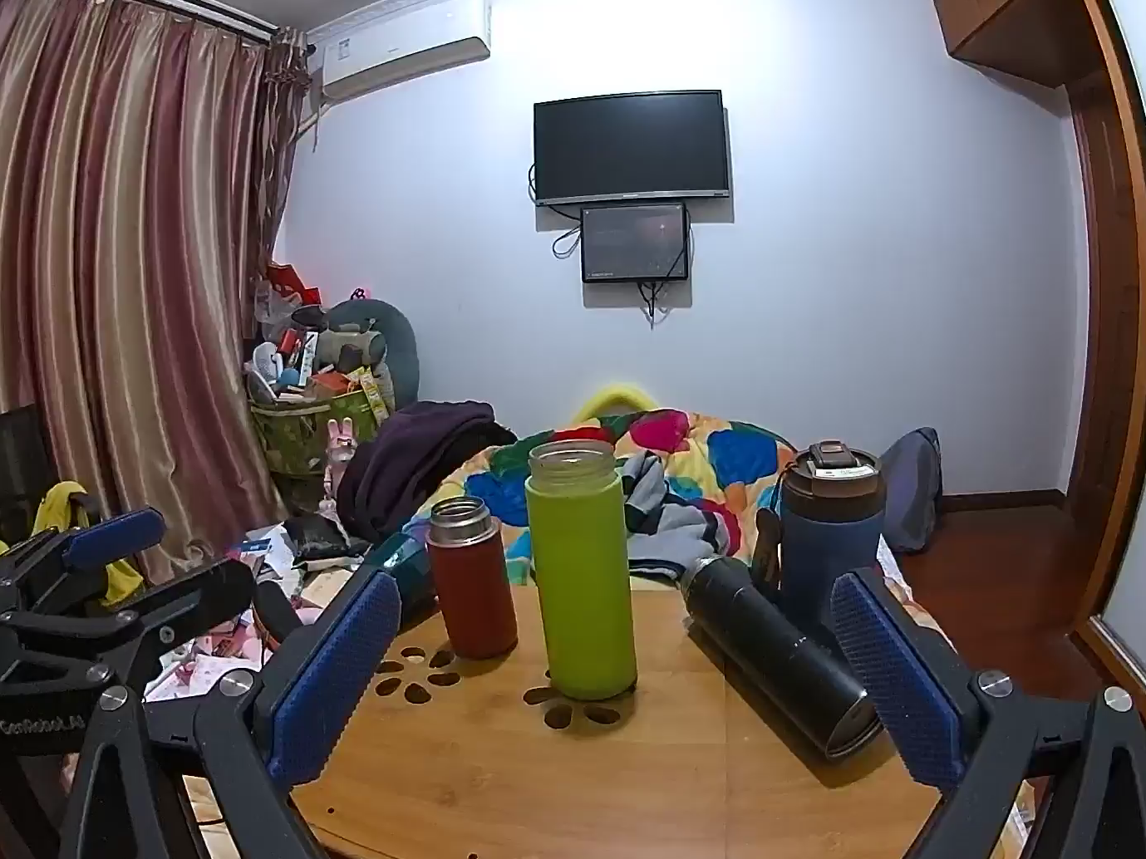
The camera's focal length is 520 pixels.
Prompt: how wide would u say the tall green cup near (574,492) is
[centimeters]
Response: 6.1

